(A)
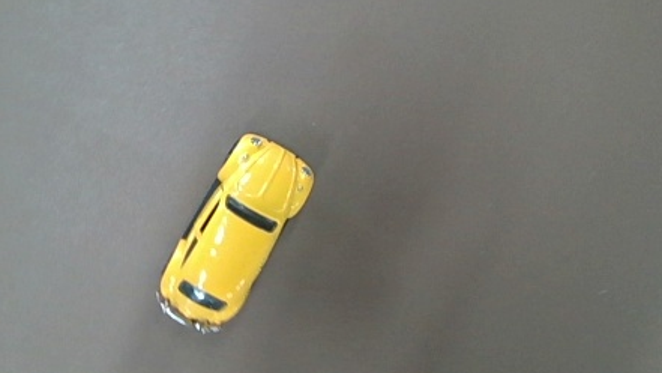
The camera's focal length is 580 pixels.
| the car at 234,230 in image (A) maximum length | 0.109 m |
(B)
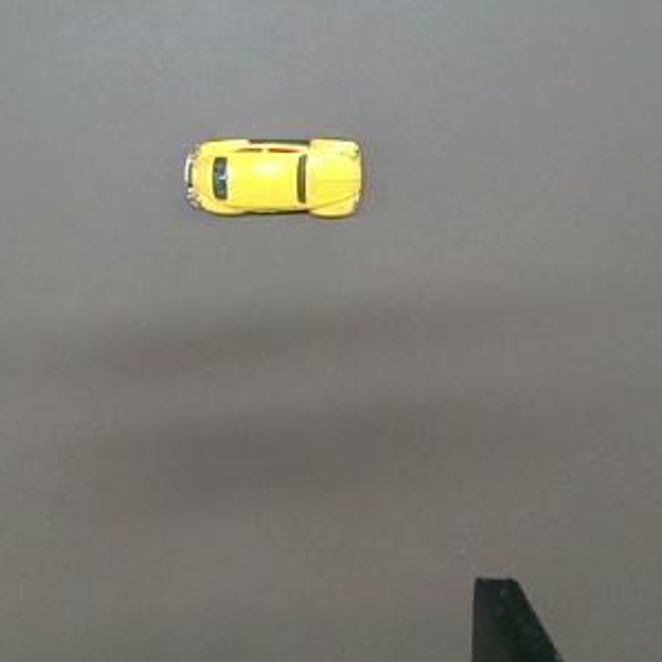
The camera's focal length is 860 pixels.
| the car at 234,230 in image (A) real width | 0.044 m |
